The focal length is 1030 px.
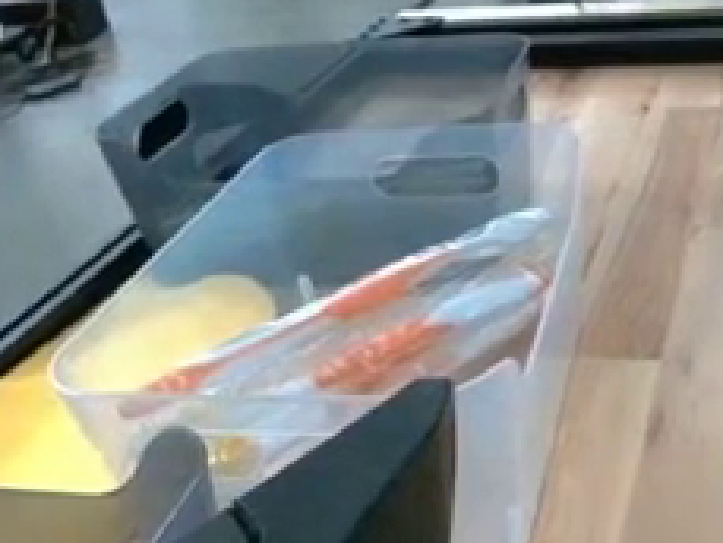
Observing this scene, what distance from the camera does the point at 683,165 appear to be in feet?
1.820

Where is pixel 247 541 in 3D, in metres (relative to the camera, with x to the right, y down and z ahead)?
(-0.007, 0.019, 0.074)

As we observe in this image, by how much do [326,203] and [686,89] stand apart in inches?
12.16

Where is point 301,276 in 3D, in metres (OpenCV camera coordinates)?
(-0.026, 0.002, 0.500)

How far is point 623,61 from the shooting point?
742 millimetres

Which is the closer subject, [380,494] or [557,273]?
[380,494]

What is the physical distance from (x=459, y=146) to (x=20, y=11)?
12.915 feet

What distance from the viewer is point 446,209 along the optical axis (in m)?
0.461

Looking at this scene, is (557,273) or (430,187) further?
(430,187)

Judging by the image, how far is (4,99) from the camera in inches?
158.76

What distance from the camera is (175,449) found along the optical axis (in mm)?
289

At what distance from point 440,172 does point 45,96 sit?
150.84 inches

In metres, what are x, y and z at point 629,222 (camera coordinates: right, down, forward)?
(0.137, -0.025, 0.508)

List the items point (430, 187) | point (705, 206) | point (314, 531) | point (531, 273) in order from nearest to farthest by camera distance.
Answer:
point (314, 531)
point (531, 273)
point (430, 187)
point (705, 206)

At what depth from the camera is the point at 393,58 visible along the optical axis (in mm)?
604

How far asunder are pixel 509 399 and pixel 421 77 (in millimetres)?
343

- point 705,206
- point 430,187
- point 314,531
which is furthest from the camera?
point 705,206

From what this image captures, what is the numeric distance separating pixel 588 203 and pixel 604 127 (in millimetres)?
114

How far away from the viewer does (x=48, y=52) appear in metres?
4.061

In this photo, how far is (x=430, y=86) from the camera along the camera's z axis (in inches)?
23.32

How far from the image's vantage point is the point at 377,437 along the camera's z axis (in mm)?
93

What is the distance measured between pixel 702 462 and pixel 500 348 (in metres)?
0.098

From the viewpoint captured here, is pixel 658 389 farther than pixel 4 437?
No
